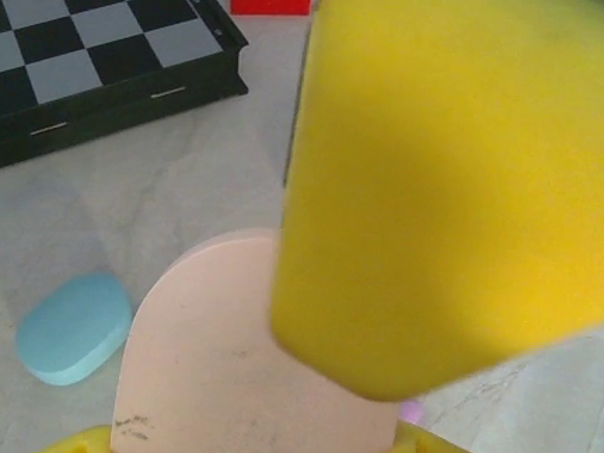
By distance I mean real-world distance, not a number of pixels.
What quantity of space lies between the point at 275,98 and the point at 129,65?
0.341 ft

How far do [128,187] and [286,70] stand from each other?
15.2 centimetres

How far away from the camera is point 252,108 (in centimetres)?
38.7

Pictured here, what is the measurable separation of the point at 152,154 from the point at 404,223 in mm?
335

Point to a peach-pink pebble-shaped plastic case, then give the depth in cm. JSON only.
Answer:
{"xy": [236, 407], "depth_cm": 7.2}

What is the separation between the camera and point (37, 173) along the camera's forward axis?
0.338m

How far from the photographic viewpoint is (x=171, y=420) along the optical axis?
0.237ft

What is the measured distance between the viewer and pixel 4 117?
0.310 meters

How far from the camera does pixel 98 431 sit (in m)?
0.078

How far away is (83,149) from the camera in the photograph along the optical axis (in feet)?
1.156

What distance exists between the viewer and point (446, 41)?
1.28 inches

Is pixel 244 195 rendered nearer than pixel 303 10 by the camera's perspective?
Yes

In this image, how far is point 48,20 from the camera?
36.4 cm

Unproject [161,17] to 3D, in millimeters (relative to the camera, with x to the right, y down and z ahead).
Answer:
(-96, -143, 374)

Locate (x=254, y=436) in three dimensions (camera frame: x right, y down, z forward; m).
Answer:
(-0.006, 0.028, 0.073)

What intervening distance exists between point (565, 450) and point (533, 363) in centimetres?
4.3

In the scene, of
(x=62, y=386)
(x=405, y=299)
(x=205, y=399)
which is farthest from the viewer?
(x=62, y=386)

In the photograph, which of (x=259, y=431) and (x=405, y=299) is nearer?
(x=405, y=299)
